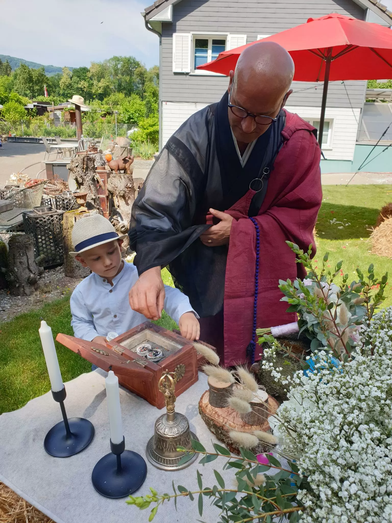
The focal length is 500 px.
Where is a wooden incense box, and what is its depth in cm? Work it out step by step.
Location: (138, 364)
Edges: (56, 339), (197, 369)
Apparent size = √((197 − 56)² + (369 − 339)²) = 144 px
Physical size ≈ 29.9 cm
Distance = focal length × physical size ÷ apparent size = 500 × 29.9 ÷ 144 = 103.8 cm
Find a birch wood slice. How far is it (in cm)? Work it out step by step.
Location: (232, 423)
Edges: (198, 411), (269, 432)
Apparent size = √((269 − 198)² + (432 − 411)²) = 74 px
Physical size ≈ 13.9 cm
Distance = focal length × physical size ÷ apparent size = 500 × 13.9 ÷ 74 = 93.9 cm
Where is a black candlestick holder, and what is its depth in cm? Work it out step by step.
Location: (68, 432)
Edges: (64, 387), (67, 457)
Apparent size = √((67 − 64)² + (457 − 387)²) = 70 px
Physical size ≈ 13.4 cm
Distance = focal length × physical size ÷ apparent size = 500 × 13.4 ÷ 70 = 95.7 cm
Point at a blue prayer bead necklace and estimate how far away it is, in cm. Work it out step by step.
Location: (253, 341)
Edges: (252, 364), (256, 222)
Apparent size = √((256 − 252)² + (364 − 222)²) = 142 px
Physical size ≈ 34.1 cm
Distance = focal length × physical size ÷ apparent size = 500 × 34.1 ÷ 142 = 120.1 cm
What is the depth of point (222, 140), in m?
1.113
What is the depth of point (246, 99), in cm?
94.4
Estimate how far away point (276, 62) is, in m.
0.908
